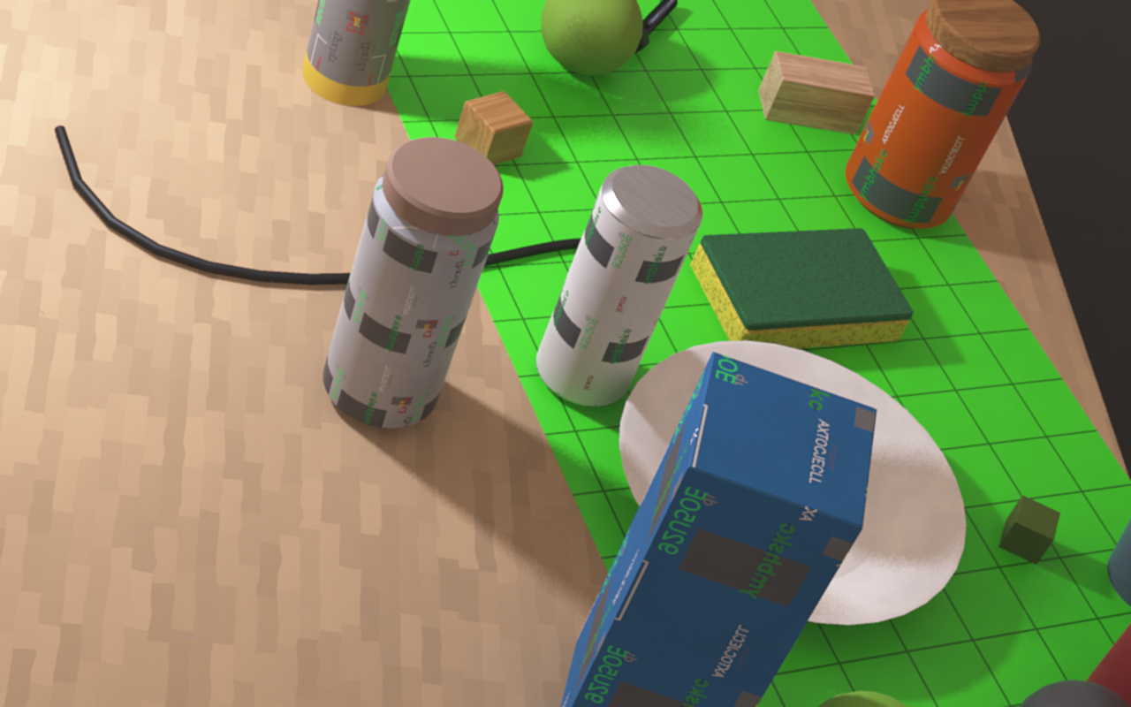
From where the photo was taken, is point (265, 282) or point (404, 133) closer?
point (265, 282)

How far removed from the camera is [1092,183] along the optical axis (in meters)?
2.813

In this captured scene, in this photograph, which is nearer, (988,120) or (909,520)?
(909,520)

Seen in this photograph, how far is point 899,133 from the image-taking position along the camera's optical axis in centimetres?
124.8

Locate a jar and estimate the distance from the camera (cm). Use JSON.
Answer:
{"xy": [413, 281], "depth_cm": 97.7}

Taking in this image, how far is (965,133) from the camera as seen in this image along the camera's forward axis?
1232 millimetres

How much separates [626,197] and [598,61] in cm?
27.8

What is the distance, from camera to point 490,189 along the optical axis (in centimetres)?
97.0

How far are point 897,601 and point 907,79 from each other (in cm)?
34.8

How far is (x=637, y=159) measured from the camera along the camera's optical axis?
1.267m

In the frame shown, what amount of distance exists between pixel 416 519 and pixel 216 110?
30.7cm

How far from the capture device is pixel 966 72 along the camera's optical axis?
3.951 feet

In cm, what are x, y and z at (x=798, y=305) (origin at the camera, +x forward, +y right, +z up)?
(117.4, 13.3, 2.7)

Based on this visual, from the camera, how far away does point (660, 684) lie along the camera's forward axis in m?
0.896

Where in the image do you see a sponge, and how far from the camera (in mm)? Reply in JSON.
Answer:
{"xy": [801, 288], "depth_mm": 1186}

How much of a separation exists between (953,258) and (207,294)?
18.72 inches

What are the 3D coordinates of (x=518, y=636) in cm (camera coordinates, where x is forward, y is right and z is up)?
(98.8, -2.3, -13.6)

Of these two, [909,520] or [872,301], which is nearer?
[909,520]

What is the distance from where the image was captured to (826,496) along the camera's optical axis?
814 millimetres
